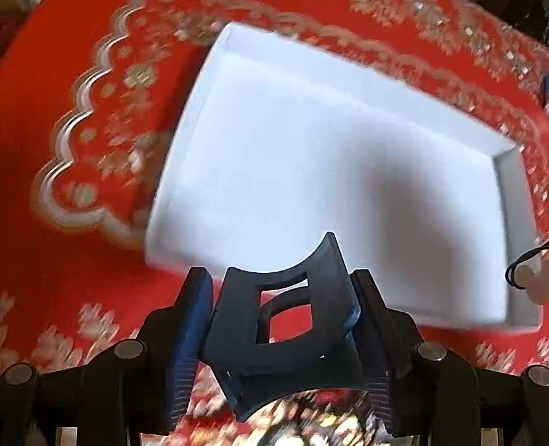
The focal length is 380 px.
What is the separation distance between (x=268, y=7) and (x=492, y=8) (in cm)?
90.9

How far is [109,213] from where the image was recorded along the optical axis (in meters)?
0.237

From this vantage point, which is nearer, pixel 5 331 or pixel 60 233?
pixel 5 331

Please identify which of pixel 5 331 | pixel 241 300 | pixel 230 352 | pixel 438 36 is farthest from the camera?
pixel 438 36

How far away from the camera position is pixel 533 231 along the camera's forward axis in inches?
12.51

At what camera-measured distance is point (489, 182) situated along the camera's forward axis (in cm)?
36.3

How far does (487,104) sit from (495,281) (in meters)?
0.247

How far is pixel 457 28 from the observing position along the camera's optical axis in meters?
0.485

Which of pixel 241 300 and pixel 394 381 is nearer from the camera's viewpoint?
pixel 394 381

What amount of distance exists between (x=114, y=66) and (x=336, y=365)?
11.27 inches

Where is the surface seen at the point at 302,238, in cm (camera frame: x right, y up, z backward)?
(2.0, -1.1, -27.2)

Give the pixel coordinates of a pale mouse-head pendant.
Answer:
[539, 280]

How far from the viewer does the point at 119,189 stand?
9.63 inches

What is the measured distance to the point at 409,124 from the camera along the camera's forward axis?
35.1cm

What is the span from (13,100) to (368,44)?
36.6cm

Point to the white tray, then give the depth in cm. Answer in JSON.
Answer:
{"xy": [345, 169], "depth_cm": 30.5}

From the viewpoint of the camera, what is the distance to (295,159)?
0.967ft

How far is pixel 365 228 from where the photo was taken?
0.291 meters

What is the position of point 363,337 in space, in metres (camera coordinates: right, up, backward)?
(0.023, -0.030, -0.093)
